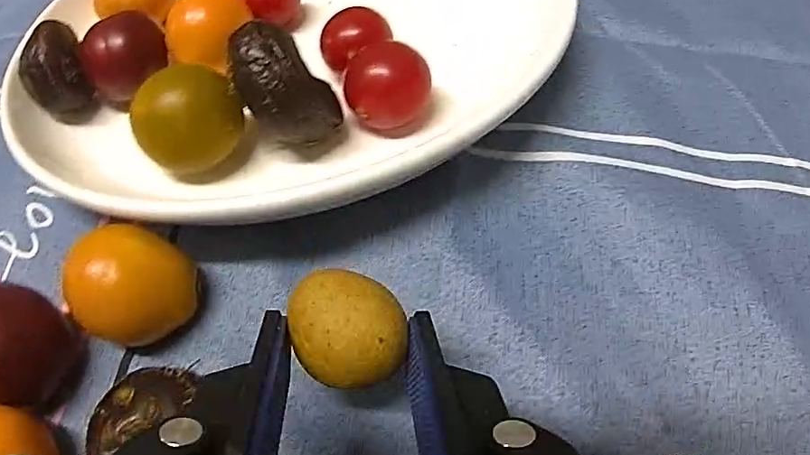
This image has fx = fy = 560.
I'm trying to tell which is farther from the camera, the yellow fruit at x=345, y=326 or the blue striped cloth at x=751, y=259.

The blue striped cloth.

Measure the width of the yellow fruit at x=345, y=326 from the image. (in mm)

About 25 millimeters.

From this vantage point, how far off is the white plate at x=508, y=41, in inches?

About 8.4 inches.

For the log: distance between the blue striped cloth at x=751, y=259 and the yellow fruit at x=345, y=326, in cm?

About 13.2 centimeters.

